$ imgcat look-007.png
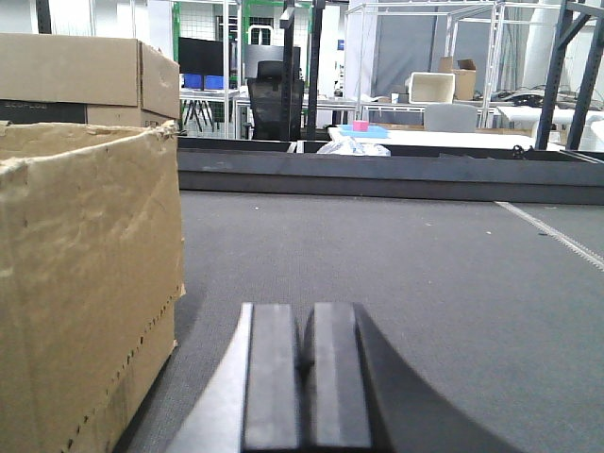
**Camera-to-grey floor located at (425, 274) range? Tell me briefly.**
Its depth is about 60.9 centimetres.

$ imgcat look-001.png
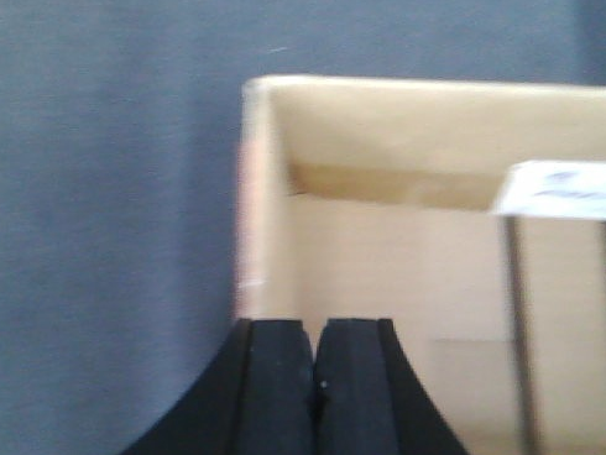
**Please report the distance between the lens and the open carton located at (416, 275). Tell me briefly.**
That's 29.7 centimetres.

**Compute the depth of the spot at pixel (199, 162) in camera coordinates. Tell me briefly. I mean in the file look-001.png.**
Around 32.0 centimetres.

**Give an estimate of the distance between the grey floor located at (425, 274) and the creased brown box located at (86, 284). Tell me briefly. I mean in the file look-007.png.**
It comes to 45.5 centimetres.

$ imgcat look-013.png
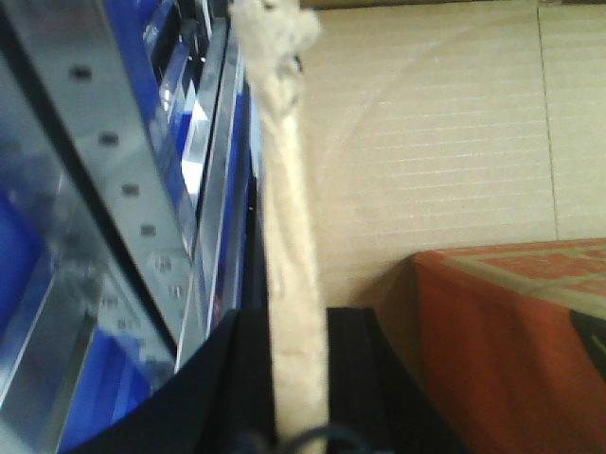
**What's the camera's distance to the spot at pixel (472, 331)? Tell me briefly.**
I'd say 21.3 centimetres.

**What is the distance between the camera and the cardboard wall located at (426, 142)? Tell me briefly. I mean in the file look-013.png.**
26.4 centimetres.

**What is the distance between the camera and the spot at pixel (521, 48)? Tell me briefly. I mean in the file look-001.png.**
The depth is 34.0 centimetres.

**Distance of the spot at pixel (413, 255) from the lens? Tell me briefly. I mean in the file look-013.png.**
Looks like 26.1 centimetres.

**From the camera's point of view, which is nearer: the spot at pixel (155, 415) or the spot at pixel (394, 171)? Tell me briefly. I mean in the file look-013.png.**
The closer one is the spot at pixel (155, 415).

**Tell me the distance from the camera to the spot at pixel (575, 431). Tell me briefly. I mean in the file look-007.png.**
The depth is 34.1 centimetres.

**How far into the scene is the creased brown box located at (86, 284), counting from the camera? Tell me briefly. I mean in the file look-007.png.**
I'd estimate 24.5 centimetres.

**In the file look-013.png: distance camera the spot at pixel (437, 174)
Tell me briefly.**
Its depth is about 26.3 centimetres.

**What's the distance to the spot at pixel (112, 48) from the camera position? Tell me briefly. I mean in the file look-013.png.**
The spot at pixel (112, 48) sits about 24.2 centimetres away.

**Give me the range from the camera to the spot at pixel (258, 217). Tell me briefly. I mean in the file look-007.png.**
It's roughly 81.1 centimetres from the lens.

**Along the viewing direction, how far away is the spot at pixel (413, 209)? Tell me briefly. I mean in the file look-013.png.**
I'd estimate 26.2 centimetres.

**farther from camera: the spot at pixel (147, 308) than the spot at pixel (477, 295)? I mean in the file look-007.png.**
nope

